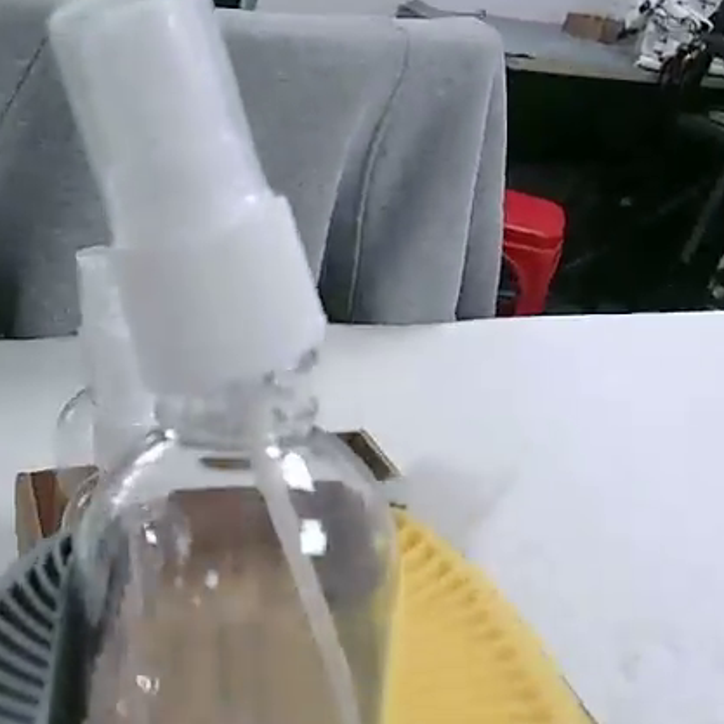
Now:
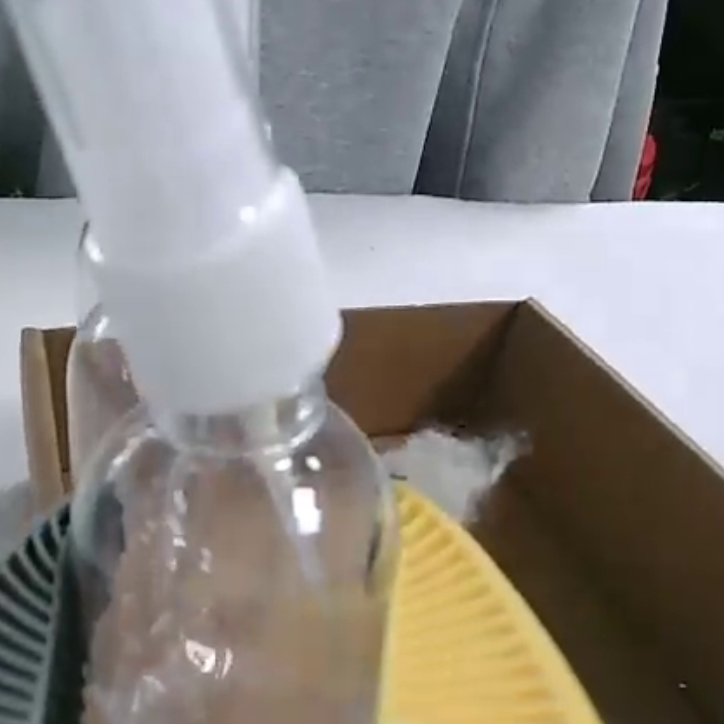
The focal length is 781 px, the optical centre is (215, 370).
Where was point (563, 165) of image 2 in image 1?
[431, 292]
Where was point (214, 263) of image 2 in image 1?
moved
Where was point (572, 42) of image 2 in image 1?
[429, 204]
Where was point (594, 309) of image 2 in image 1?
[452, 411]
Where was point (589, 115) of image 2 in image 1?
[448, 254]
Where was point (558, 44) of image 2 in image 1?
[419, 205]
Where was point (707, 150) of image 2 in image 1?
[621, 199]
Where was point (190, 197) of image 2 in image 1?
moved
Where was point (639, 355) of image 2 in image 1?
[481, 450]
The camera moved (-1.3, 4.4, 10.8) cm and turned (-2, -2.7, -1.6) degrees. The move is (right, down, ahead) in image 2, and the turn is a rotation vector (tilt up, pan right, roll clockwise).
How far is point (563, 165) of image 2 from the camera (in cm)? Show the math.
In image 1: (431, 292)
Lens distortion: small
Without the rotation = (431, 292) rotated by (2, 2.7, 1.6) degrees = (475, 270)
Shift in y = 270 - 165 = 105 px
Pixels from centre = 270 - 370 = -100 px
Depth = (focal length * move down - pixels from centre * move ahead) / shift = (781 * 4.4 - (-100) * 10.8) / 105 = (3436.4 - (-1080)) / 105 = 4516.4 / 105 = 43.0 cm
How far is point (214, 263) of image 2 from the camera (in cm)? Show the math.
In image 1: it moved, so can't triangulate
Estimated depth ≈ 8.0 cm
